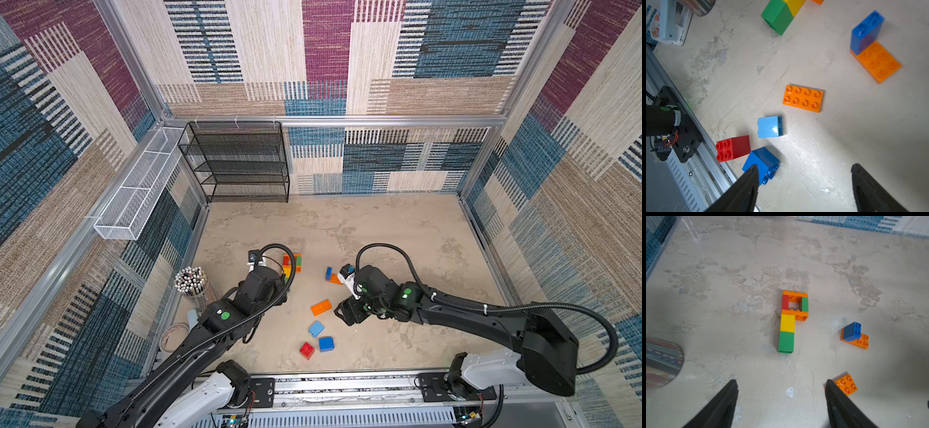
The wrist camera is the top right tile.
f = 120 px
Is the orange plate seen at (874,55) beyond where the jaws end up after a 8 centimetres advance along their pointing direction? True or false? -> true
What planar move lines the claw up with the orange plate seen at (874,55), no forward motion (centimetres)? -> 9.5 centimetres right, 7.2 centimetres up
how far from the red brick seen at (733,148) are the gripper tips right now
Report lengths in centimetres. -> approximately 15.0 centimetres
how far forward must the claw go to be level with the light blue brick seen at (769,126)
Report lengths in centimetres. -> approximately 9.8 centimetres
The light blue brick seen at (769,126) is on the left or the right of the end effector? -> left
